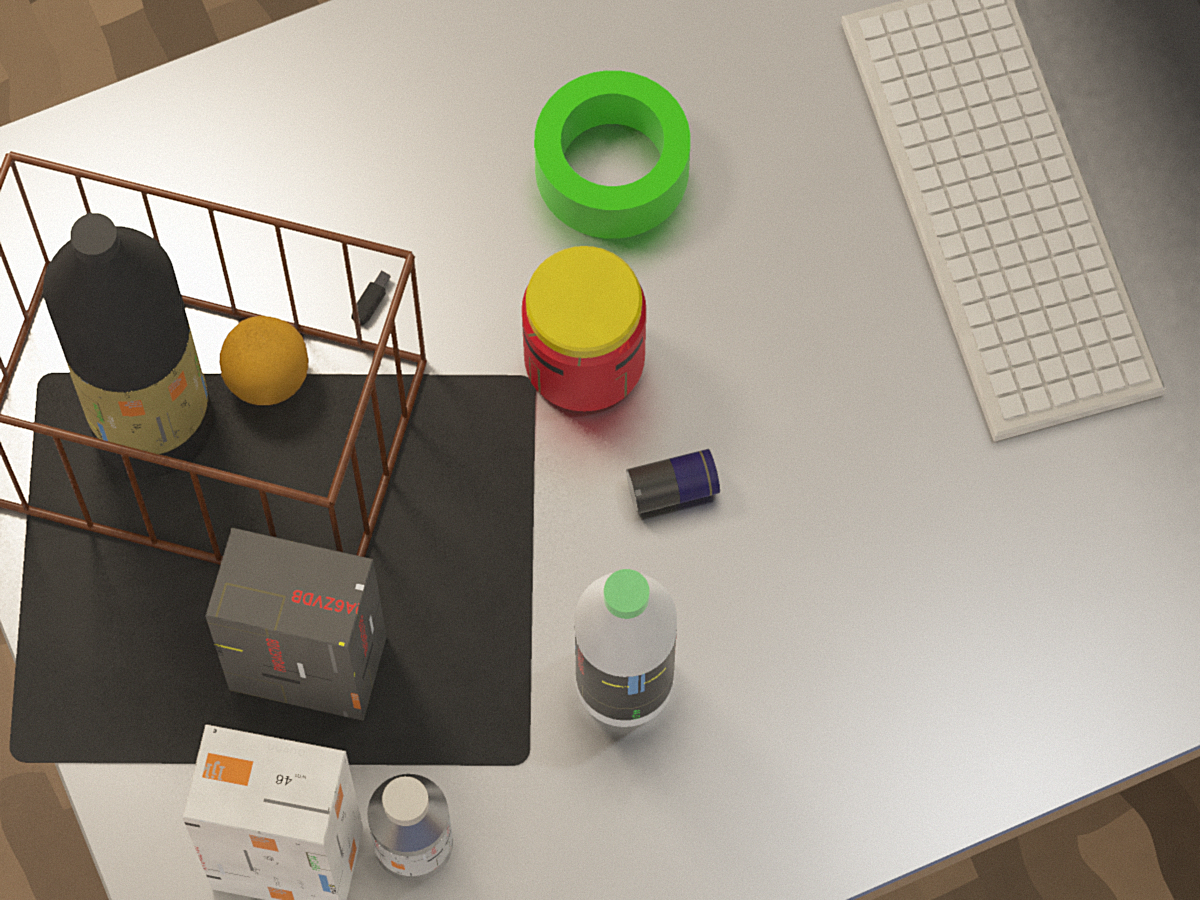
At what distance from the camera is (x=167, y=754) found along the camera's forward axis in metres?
2.363

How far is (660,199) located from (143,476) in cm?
42.5

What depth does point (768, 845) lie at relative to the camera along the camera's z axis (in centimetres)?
234.0

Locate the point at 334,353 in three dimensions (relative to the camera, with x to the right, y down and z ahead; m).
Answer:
(-0.194, -0.070, 2.478)

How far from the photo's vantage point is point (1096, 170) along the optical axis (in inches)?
99.78

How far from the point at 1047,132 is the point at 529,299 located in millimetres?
431

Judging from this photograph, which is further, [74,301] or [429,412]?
[429,412]

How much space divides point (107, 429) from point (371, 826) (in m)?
0.343

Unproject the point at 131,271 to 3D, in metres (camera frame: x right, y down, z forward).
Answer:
(-0.303, -0.116, 2.200)

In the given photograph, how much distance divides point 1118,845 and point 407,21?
119.6 centimetres

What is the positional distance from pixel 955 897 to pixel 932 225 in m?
0.981

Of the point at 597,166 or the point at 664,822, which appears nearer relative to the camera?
the point at 664,822

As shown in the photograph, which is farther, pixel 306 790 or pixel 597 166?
pixel 597 166

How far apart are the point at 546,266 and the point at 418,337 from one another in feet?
0.373

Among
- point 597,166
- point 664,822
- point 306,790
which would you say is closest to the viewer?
point 306,790

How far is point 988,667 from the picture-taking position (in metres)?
2.388

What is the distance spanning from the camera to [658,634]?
2.245 metres

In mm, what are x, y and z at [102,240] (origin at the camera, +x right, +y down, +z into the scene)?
(-317, -134, 2167)

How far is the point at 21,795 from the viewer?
331.3cm

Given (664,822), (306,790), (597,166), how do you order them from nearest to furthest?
(306,790) → (664,822) → (597,166)

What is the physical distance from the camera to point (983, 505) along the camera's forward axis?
2.434m

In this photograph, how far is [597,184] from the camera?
97.50 inches

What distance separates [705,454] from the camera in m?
2.415
